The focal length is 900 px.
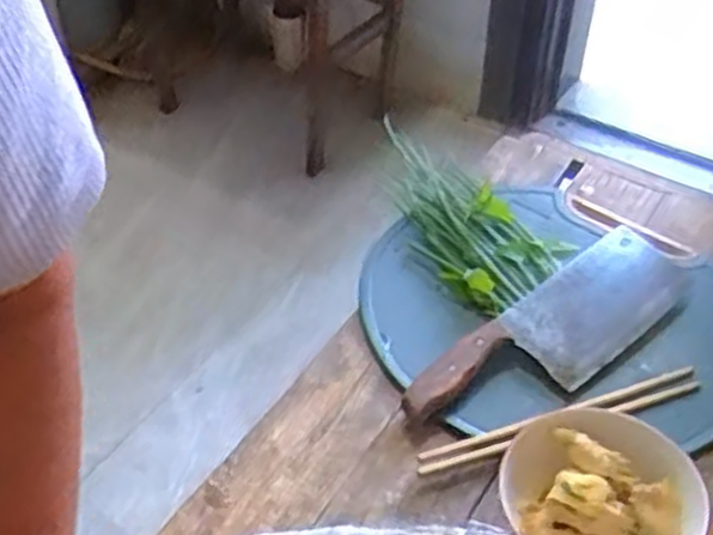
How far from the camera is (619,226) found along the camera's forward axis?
2.901 feet

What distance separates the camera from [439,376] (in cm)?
72.0

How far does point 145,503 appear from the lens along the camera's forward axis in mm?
1363

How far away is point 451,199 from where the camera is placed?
879 mm

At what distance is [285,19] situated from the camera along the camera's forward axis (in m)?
1.911

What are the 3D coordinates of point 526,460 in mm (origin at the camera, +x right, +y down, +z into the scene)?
(125, 142, 656)

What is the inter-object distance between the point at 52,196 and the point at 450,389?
44.3cm

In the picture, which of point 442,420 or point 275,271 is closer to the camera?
point 442,420

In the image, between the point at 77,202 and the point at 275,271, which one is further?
the point at 275,271

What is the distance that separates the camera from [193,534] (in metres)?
0.652

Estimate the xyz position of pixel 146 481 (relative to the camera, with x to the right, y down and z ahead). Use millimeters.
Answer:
(-320, 327, 1387)

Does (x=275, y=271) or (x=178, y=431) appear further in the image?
(x=275, y=271)

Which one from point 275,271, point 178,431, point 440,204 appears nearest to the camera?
point 440,204

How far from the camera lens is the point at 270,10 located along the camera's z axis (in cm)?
192.7

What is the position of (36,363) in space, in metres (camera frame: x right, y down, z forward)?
(-0.135, 0.041, 0.388)

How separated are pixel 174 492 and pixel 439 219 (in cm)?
72.1

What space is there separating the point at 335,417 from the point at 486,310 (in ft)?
0.566

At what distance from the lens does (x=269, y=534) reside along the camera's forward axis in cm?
64.9

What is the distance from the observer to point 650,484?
61.6 cm

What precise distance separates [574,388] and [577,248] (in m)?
0.162

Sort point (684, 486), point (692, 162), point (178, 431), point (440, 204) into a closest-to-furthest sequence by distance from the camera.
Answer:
point (684, 486) → point (440, 204) → point (178, 431) → point (692, 162)

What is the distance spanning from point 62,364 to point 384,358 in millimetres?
419

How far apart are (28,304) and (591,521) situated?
1.289 ft
